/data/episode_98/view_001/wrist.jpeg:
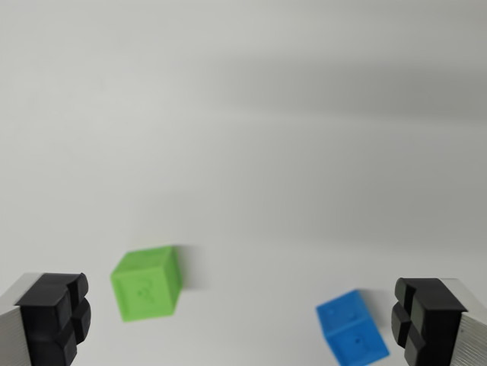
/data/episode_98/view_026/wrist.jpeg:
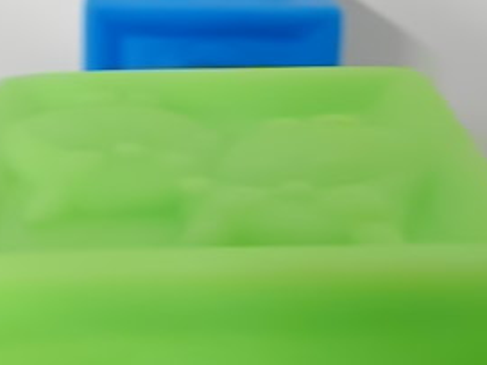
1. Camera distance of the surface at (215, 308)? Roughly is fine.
3 inches.
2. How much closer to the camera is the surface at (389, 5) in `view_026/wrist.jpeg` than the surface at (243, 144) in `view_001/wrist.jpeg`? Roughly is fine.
7 inches.
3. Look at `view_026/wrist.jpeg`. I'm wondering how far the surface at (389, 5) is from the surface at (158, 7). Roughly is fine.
3 inches.
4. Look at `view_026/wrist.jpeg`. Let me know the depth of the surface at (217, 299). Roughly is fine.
3 inches.
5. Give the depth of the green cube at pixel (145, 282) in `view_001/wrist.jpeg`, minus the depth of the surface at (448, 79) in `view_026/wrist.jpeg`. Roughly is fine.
6 inches.
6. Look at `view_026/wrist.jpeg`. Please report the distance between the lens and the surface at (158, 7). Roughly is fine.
7 inches.
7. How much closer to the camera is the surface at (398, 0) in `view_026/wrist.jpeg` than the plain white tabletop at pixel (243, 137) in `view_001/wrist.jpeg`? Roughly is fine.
7 inches.
